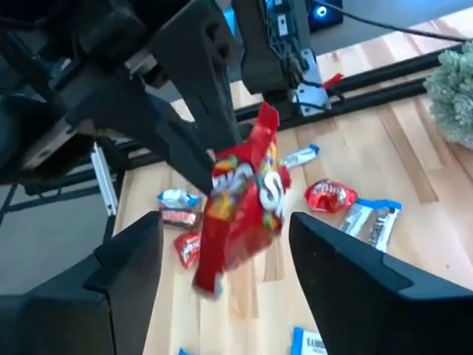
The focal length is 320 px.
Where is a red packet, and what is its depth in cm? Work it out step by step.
Pixel: (250, 178)
Edge pixels: (211, 194), (281, 209)
Size in pixels = √((281 − 211)² + (209 − 194)²) = 72 px
Actual size ≈ 2.5 cm
Distance = focal length × actual size ÷ size in pixels = 320 × 2.5 ÷ 72 = 11.1 cm
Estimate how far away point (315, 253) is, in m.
0.089
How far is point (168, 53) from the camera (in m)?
0.119
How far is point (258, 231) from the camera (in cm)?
10.6
